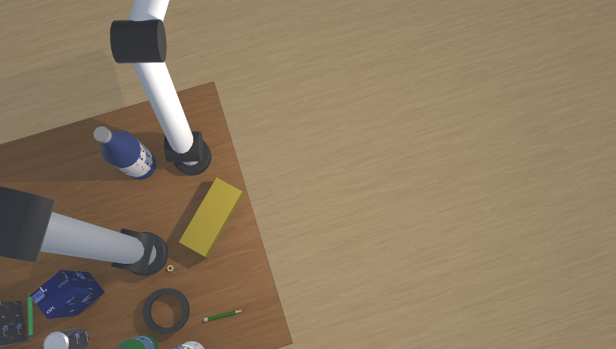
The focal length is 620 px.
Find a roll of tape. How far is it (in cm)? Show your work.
Location: (150, 303)
Edge pixels: (142, 311), (189, 311)
Apparent size = 189 - 142 = 47 px
Real size ~ 10.6 cm
Distance from the camera = focal length * real size / apparent size = 620 * 10.6 / 47 = 139.8 cm
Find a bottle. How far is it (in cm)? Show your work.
Location: (126, 153)
Edge pixels: (112, 164), (135, 138)
Apparent size = sqrt((135 - 112)**2 + (164 - 138)**2) = 35 px
Real size ~ 7.3 cm
Distance from the camera = focal length * real size / apparent size = 620 * 7.3 / 35 = 129.3 cm
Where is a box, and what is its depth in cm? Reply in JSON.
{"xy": [67, 294], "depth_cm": 127.9}
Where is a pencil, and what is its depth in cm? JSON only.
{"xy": [221, 315], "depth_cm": 143.5}
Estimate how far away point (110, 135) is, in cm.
122.1
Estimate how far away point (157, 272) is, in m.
1.45
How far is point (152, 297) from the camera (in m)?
1.43
